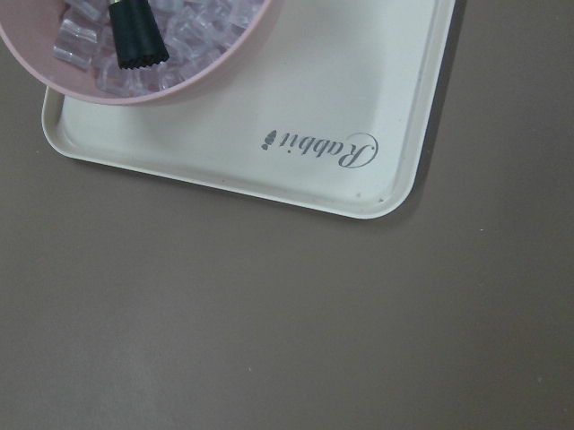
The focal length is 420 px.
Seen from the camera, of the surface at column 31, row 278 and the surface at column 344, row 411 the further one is the surface at column 31, row 278.
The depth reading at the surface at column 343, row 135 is 0.313 m.
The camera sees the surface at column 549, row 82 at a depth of 0.288 m.
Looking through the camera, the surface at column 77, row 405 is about 0.364 m away.
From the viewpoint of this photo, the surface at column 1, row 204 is 0.376 m away.
